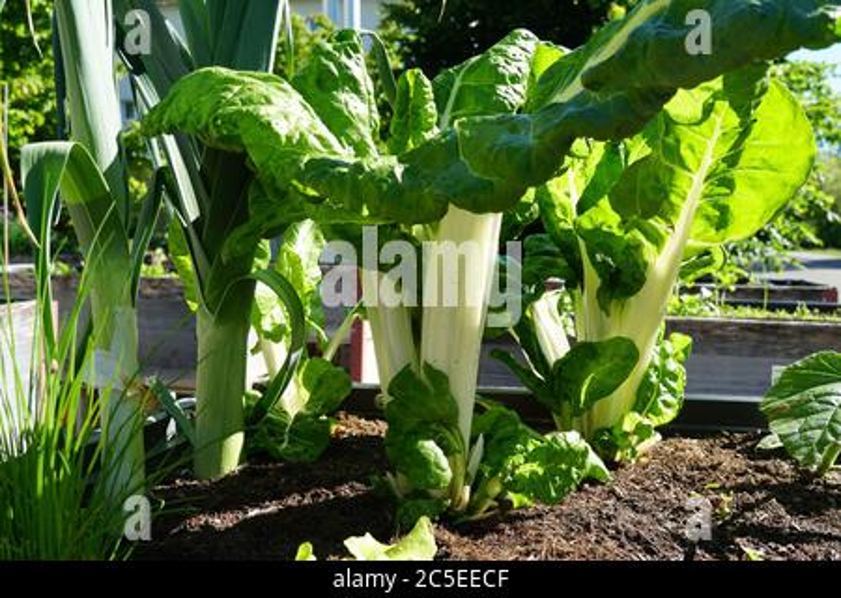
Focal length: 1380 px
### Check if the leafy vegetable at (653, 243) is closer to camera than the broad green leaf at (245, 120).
No

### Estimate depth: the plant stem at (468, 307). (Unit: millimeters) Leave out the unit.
1229

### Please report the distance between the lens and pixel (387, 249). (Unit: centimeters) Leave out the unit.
123.4

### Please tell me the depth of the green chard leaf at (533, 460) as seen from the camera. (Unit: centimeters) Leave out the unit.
120.5

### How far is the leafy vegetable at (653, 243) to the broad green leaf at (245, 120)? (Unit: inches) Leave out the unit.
18.3

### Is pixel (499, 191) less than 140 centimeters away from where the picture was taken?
Yes

